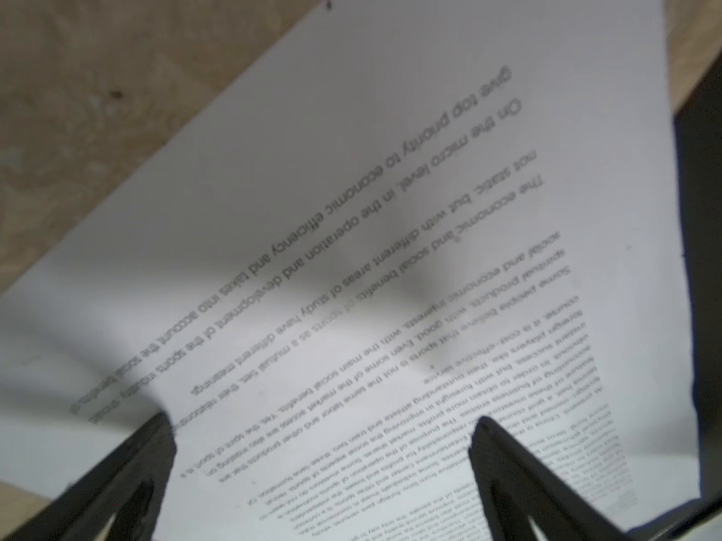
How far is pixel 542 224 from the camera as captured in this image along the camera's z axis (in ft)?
0.294

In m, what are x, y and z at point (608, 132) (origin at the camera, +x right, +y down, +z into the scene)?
(0.062, -0.033, 0.083)

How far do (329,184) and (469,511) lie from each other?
17.0 centimetres

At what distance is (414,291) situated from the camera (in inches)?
3.52

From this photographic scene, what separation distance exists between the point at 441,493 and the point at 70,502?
5.50 inches

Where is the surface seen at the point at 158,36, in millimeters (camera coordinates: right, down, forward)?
(-36, -39, 49)

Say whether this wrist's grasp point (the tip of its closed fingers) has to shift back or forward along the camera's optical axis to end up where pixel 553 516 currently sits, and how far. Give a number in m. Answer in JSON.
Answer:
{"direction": "back", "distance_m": 0.029}

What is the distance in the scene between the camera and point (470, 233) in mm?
85

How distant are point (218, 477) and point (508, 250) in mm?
120

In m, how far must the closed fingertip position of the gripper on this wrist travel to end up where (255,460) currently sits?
0.033

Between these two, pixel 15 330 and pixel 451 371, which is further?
pixel 451 371

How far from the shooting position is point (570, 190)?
8.7 cm

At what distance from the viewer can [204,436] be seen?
0.313 feet

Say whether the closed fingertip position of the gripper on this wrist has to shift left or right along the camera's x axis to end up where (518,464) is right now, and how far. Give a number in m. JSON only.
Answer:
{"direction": "right", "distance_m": 0.048}

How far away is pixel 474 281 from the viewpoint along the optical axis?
9.3cm

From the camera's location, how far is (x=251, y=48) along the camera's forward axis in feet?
0.175

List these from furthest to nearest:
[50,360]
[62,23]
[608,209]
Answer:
[608,209], [50,360], [62,23]

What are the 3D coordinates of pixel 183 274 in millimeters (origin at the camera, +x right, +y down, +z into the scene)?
(-43, 1, 69)

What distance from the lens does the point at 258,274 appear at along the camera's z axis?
0.243 feet

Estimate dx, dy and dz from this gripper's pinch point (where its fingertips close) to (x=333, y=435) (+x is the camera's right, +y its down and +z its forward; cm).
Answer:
(0.1, 0.7, 1.5)

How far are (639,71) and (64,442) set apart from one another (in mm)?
178

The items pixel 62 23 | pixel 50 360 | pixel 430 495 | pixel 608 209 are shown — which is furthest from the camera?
pixel 430 495

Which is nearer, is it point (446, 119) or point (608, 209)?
point (446, 119)

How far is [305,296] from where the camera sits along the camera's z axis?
0.080m

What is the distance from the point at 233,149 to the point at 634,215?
0.112 metres

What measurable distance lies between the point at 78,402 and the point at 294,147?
8.8 cm
